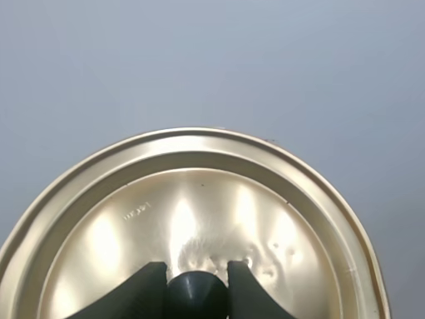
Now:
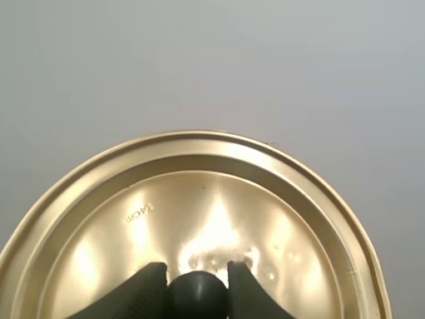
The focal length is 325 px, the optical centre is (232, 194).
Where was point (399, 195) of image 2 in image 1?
[380, 113]
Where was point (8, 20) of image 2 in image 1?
out of view
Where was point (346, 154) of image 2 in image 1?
[305, 84]
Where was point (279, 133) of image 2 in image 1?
[219, 83]
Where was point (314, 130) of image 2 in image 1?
[260, 66]
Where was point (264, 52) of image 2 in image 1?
out of view
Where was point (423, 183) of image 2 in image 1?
[403, 91]
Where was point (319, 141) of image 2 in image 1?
[270, 77]
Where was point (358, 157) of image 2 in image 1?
[320, 84]
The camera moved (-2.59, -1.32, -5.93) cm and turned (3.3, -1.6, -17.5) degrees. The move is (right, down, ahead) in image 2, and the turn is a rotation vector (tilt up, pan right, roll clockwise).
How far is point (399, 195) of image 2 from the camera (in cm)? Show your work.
Same point in image 1: (380, 113)
Lens distortion: small
Corrected for the turn = (380, 113) rotated by (-3.3, 1.6, 17.5) degrees = (405, 181)
Disparity in y = 181 - 195 = -14 px
Pixels from centre = 181 - 194 = -13 px
Depth = (focal length × move down - pixels from centre × move ahead) / disparity = (325 × (-1.32) - (-13) × (-5.93)) / (-14) = (-429 - 77.09) / (-14) = -506.09 / (-14) = 36.1 cm
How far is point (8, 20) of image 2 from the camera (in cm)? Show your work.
Same point in image 1: out of view, so can't triangulate
Depth by eye ≈ 31.2 cm
